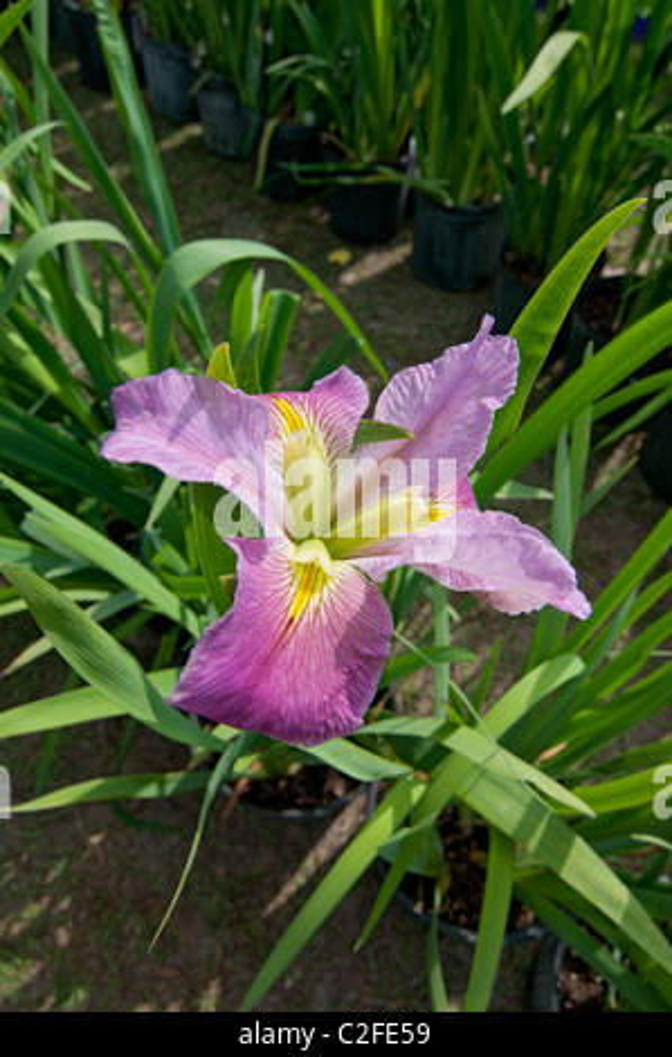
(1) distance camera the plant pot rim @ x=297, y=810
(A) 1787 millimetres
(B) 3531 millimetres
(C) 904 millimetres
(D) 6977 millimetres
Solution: (C) 904 millimetres
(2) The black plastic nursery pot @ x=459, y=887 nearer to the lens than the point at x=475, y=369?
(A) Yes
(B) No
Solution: (B) No
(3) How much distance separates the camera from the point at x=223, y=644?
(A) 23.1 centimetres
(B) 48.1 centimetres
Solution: (B) 48.1 centimetres
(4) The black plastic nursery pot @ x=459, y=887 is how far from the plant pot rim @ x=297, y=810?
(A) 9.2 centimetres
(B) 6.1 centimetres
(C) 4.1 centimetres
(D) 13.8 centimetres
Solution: (D) 13.8 centimetres
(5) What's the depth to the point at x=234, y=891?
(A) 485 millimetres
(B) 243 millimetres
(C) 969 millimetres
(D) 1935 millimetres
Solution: (C) 969 millimetres
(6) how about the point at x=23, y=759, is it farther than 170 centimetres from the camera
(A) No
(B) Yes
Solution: (A) No
